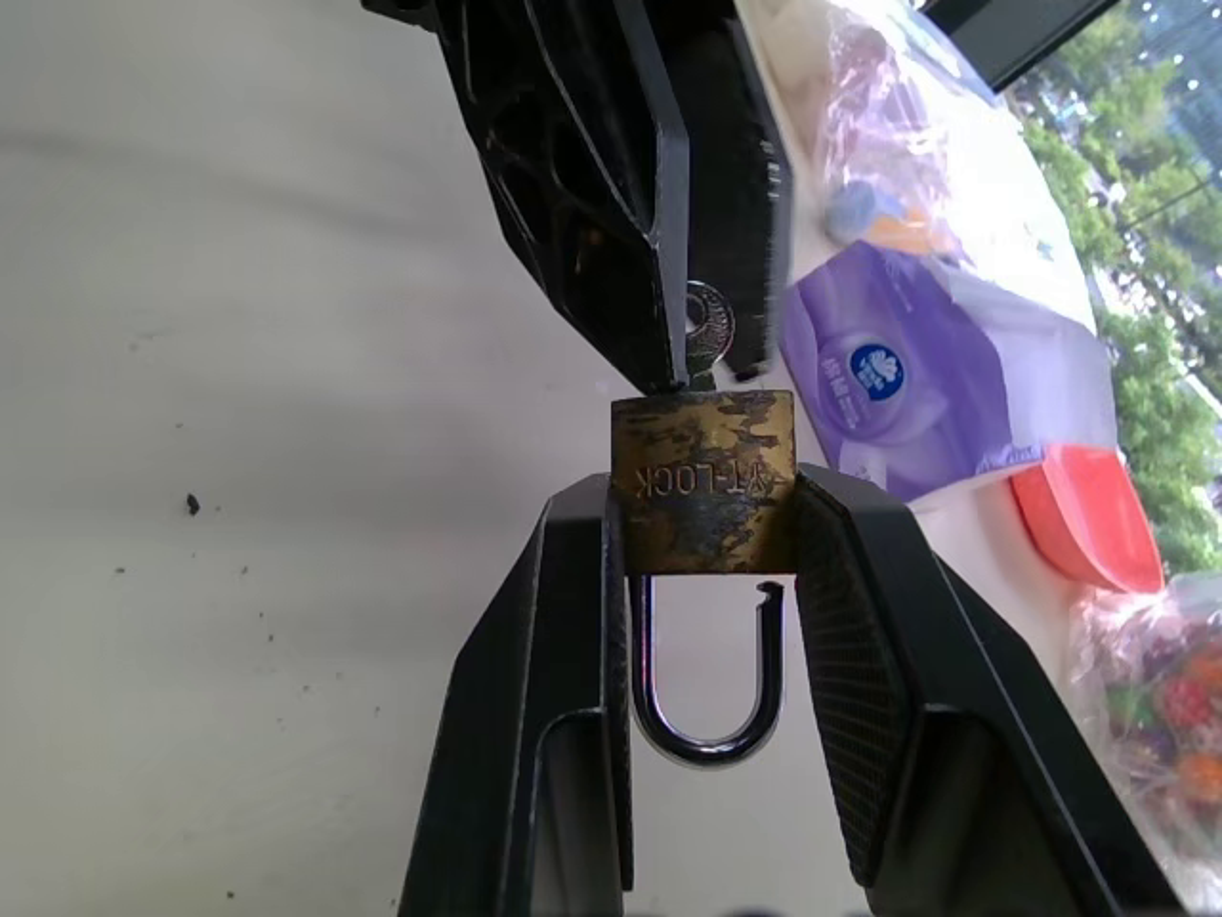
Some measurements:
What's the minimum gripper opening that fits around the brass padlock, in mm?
approx. 23 mm

